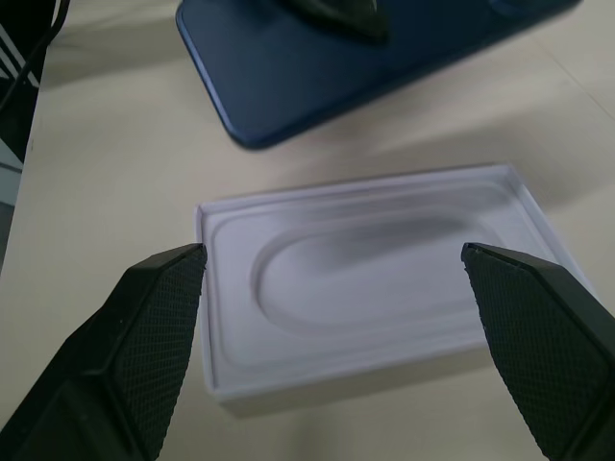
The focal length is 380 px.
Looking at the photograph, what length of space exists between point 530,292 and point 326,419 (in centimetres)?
10.1

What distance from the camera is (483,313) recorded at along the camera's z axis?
0.090 metres

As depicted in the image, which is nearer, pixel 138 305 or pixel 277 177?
pixel 138 305

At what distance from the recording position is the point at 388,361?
15.7 centimetres

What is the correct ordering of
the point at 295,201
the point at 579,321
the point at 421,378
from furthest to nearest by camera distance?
the point at 295,201 > the point at 421,378 > the point at 579,321

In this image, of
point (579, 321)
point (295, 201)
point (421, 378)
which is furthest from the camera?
point (295, 201)

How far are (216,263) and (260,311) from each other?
0.114ft

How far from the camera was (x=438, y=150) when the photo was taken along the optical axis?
0.766 feet

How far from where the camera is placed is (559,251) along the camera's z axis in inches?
7.51

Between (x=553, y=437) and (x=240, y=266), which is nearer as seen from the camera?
(x=553, y=437)

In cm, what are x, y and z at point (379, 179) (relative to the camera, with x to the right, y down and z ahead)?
(4.4, -3.0, 22.0)

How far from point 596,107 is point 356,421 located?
0.882ft

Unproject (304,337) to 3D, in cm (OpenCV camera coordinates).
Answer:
(0.1, 4.7, 16.6)

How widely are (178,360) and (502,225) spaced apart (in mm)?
183

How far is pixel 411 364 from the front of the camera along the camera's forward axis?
0.155m

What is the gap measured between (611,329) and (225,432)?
128 mm

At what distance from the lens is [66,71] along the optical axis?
282 mm

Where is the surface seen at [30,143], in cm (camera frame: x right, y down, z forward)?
(-17.5, -5.6, 24.0)

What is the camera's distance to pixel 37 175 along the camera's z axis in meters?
0.226

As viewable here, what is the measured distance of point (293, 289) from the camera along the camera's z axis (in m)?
0.181

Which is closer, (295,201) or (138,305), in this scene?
(138,305)

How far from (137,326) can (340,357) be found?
0.113 metres

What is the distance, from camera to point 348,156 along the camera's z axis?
23.0cm
